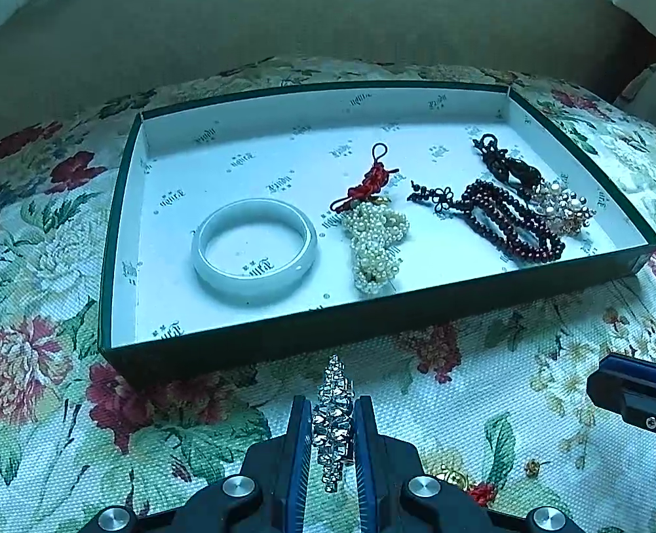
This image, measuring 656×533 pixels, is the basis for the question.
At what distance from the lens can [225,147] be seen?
294 millimetres

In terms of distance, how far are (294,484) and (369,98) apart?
12.12 inches

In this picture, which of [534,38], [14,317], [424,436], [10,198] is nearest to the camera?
[424,436]

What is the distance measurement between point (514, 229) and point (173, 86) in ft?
1.321

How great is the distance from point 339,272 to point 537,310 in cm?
11.5

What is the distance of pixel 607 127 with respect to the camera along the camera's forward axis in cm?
39.8

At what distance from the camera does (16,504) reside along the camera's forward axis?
12.1 cm

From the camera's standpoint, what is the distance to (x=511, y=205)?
257mm

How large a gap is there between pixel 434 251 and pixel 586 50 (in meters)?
0.714

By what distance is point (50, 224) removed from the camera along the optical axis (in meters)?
0.242

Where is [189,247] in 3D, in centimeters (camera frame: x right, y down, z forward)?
(-8.0, -1.2, 22.5)

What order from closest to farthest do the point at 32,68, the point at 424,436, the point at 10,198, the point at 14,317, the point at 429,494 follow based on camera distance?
the point at 429,494
the point at 424,436
the point at 14,317
the point at 10,198
the point at 32,68

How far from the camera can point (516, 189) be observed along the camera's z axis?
273mm

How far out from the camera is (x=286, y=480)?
0.075 meters

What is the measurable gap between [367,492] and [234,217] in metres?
0.190

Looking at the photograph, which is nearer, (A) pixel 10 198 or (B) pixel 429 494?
(B) pixel 429 494

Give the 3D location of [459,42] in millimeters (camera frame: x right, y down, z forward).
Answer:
(204, -361, 547)

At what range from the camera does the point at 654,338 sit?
19.6 centimetres

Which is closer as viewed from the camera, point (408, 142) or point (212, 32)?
point (408, 142)

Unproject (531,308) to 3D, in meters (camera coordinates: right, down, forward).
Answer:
(0.115, 0.022, 0.207)

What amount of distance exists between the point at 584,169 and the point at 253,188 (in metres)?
0.252

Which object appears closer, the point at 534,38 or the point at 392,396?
the point at 392,396

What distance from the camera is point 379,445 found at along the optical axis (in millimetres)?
87
